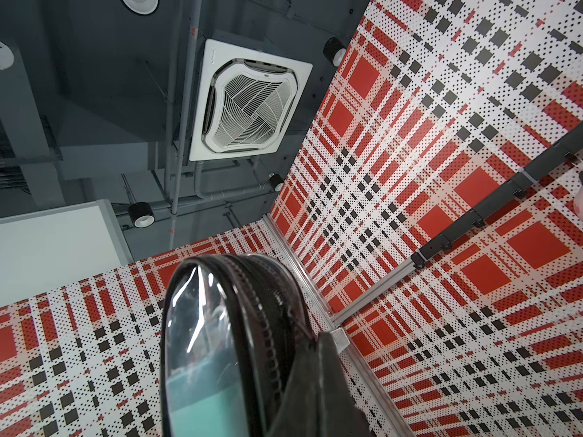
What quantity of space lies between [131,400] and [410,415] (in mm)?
807

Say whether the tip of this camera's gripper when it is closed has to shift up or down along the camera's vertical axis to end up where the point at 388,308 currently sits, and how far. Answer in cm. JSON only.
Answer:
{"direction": "down", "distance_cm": 20.9}

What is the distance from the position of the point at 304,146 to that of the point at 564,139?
0.614 metres

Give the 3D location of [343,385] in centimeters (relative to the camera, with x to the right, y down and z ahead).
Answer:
(1.6, 4.6, 7.2)

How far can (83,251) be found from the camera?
0.800 meters

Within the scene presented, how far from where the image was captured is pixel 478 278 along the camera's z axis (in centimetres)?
52.4

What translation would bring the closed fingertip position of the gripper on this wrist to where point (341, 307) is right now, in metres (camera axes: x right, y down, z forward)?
(0.175, 0.249, 0.777)

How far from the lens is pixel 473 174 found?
18.77 inches

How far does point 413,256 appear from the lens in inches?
22.95

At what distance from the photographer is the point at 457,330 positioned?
23.39 inches

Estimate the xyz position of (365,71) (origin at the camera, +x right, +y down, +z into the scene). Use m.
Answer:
(0.188, -0.344, 0.594)

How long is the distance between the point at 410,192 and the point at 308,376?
1.961 feet

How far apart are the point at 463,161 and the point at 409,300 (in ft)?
1.246

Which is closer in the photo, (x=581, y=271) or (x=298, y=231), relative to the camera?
(x=581, y=271)

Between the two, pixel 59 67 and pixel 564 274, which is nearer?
pixel 564 274

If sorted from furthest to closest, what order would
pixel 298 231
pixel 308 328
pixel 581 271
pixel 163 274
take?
pixel 298 231, pixel 163 274, pixel 581 271, pixel 308 328

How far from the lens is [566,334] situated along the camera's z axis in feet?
1.438

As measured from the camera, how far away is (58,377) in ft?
2.005

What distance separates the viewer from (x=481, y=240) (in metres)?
0.500

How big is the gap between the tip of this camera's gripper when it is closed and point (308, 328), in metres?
0.010

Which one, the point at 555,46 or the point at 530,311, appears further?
the point at 530,311

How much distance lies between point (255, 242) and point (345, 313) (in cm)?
42.9

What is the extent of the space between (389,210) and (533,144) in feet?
1.023

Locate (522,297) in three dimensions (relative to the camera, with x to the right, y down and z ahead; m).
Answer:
(0.488, 0.156, 0.474)

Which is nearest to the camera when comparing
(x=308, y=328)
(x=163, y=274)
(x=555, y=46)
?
(x=308, y=328)

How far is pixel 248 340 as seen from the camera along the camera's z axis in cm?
8.7

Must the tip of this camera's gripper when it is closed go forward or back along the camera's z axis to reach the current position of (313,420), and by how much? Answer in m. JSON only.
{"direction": "back", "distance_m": 0.035}
